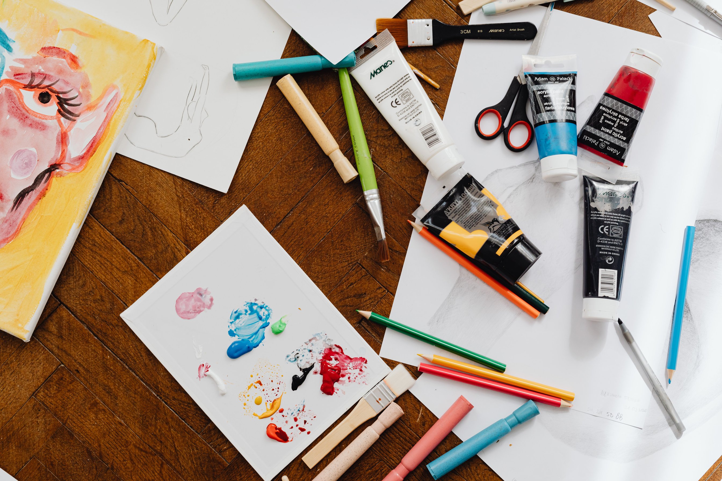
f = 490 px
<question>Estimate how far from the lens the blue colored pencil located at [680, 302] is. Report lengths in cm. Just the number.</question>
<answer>53.7</answer>
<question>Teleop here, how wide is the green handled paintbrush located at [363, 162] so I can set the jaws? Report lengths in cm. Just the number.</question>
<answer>1.8</answer>
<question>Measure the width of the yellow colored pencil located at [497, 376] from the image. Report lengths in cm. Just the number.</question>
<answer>0.9</answer>
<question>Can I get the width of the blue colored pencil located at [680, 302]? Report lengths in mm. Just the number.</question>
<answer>10</answer>
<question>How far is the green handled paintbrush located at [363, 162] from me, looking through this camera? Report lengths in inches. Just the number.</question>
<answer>21.0</answer>
